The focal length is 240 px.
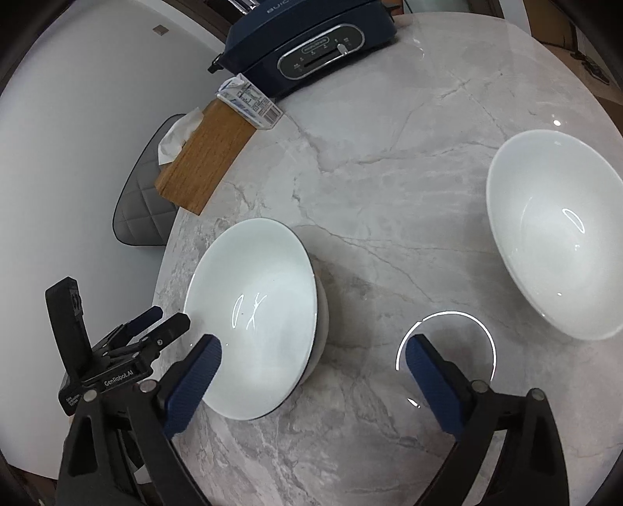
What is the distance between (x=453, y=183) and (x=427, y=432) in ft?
0.591

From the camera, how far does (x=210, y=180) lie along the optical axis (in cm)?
36.9

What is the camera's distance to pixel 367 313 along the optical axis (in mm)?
166

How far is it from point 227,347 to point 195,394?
5.32 inches

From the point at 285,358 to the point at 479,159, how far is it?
9.23 inches

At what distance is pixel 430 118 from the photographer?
18.0cm

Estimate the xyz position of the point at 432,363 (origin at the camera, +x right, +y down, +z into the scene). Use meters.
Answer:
(0.050, 0.039, 0.085)

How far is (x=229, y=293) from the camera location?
0.229 metres

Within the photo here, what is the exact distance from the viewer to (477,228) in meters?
0.136

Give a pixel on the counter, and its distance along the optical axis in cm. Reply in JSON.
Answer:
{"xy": [389, 187], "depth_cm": 18.5}

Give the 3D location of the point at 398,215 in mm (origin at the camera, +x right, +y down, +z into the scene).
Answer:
(67, -42, 174)

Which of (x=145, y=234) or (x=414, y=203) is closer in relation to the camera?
(x=414, y=203)

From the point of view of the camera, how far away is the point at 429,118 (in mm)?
180

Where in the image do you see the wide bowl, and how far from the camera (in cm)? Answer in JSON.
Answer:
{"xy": [253, 323], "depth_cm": 22.1}

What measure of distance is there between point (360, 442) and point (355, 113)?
327mm

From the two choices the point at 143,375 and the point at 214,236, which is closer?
the point at 143,375

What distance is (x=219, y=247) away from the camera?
213mm

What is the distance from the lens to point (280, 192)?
263 millimetres

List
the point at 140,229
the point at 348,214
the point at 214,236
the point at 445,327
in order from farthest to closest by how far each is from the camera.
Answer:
the point at 140,229
the point at 214,236
the point at 348,214
the point at 445,327

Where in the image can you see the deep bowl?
(557, 238)
